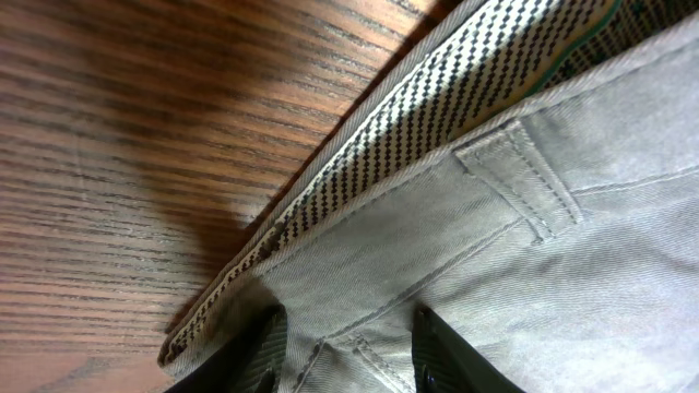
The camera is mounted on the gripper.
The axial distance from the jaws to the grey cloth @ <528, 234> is 1.4 centimeters.
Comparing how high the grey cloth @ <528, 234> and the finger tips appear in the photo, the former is higher.
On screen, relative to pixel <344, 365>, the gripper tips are higher.
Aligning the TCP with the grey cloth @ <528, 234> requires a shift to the right.
